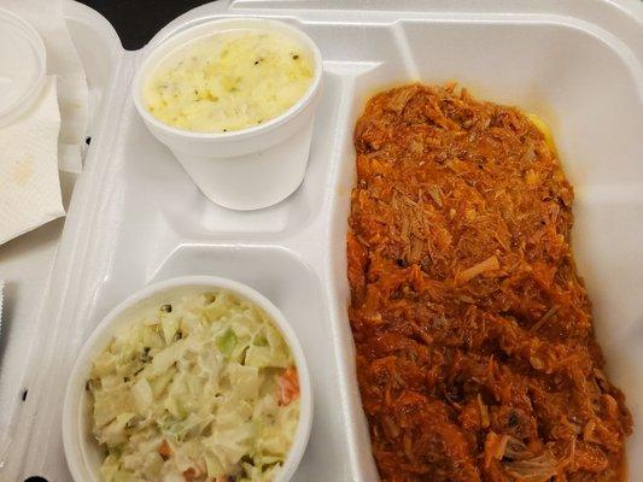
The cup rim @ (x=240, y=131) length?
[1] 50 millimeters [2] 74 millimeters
2

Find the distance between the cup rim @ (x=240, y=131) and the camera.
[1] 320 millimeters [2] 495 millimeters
1

